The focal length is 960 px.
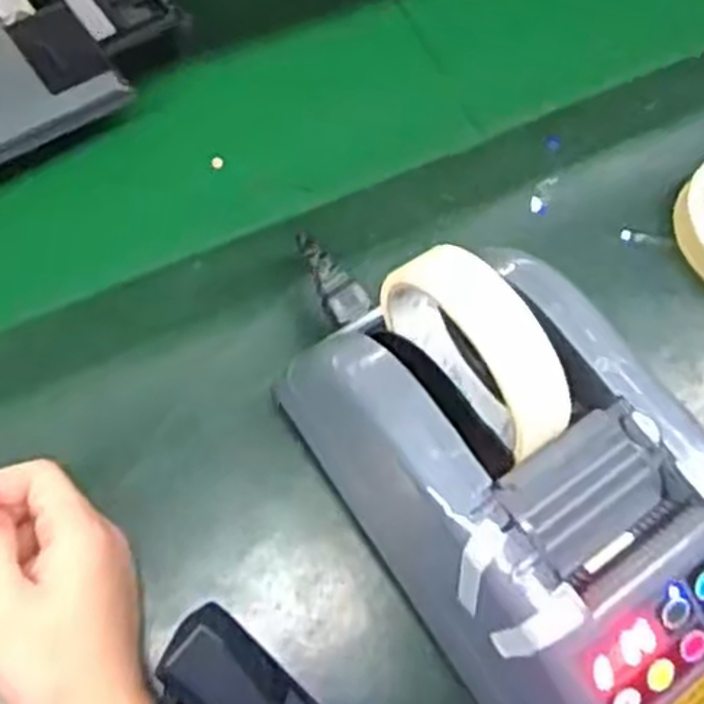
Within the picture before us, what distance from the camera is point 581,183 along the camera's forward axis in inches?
22.81

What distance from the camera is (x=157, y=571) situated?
49.3cm

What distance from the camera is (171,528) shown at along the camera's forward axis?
19.76 inches

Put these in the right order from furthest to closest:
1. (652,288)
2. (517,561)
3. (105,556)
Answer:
(652,288) > (105,556) > (517,561)

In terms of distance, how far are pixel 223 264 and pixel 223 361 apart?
5.6 cm

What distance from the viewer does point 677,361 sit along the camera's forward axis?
564mm

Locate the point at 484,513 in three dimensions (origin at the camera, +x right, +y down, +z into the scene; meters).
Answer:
(0.049, 0.059, 0.371)

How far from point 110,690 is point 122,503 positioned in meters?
0.110

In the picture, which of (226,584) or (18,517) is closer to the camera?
(18,517)

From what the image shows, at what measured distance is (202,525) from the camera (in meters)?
0.503

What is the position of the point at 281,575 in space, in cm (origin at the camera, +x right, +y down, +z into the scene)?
(-3.5, 10.9, 49.3)

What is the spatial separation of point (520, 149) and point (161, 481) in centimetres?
28.8

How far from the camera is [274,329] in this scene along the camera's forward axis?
534mm

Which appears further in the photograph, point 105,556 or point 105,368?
point 105,368

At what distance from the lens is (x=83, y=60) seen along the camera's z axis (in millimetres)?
543

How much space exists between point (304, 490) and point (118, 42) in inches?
11.26

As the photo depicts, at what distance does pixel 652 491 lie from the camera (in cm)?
39.6

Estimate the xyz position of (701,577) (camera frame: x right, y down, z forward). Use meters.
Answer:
(0.131, 0.083, 0.378)

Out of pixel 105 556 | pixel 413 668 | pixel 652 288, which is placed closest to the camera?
pixel 105 556

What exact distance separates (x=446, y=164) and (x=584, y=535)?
266 millimetres

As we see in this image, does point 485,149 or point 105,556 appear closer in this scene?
point 105,556

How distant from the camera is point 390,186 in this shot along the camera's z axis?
571mm

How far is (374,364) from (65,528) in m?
0.151
